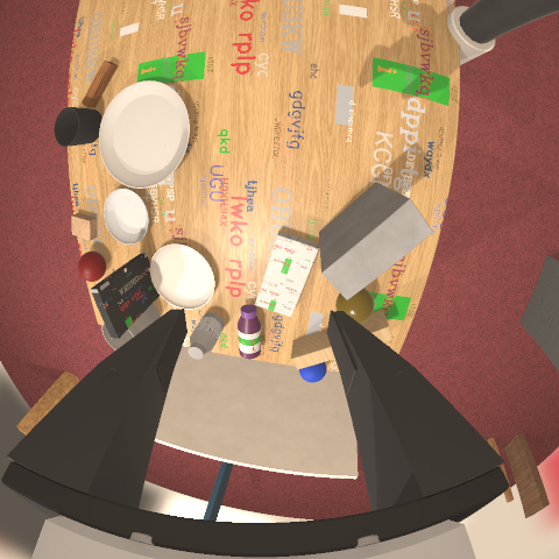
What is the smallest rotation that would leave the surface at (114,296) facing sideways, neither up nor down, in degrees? 0 deg.
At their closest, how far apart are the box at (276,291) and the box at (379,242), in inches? 0.6 in.
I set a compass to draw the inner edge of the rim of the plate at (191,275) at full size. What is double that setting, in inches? 5.3 in.
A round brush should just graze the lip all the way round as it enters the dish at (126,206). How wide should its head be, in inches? 4.3 in.
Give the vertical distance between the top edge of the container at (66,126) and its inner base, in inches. 2.5 in.
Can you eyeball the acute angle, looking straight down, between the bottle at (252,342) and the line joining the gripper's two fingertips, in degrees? 89 deg.
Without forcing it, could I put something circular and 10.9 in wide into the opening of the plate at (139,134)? No.
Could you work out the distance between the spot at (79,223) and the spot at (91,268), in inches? 4.1 in.
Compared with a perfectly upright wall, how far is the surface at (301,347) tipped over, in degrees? 0 deg.
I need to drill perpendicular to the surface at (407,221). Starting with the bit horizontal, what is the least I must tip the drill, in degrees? 90 deg.
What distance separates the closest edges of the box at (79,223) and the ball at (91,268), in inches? 0.9 in.
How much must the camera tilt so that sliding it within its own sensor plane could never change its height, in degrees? 27 deg.
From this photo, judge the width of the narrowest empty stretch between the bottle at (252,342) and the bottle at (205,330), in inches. 1.4 in.
